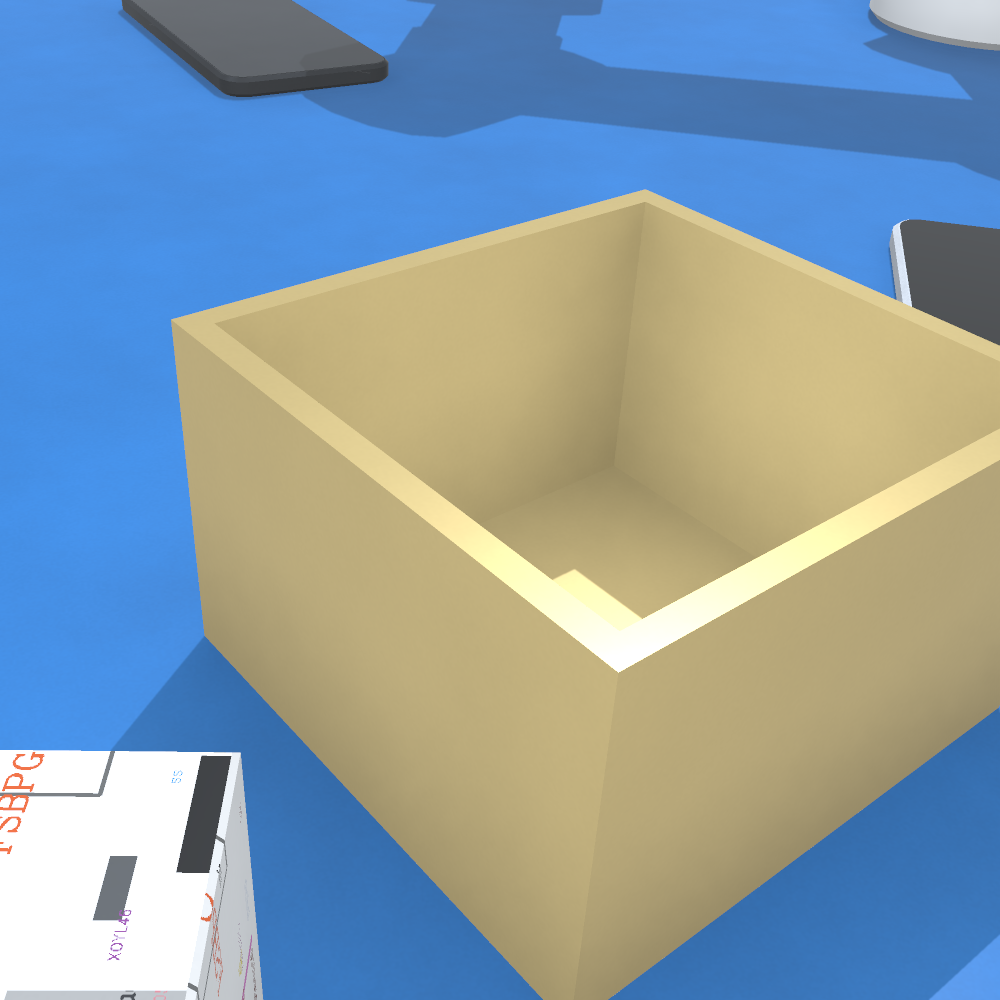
Seen from the camera, the bin at x=634, y=489 lies at a depth of 0.296 m.
The spot at x=187, y=170 appears at a camera distance of 0.457 m.
Of the spot at x=617, y=293 and the spot at x=271, y=167, the more distant from the viewpoint is the spot at x=271, y=167.
Of the spot at x=620, y=617 and the spot at x=127, y=12, the one in front from the camera's view is the spot at x=620, y=617.
Measured from the camera, the spot at x=568, y=535 is 0.279 m away.
The camera's distance to the spot at x=695, y=278 comes out to 0.263 m.
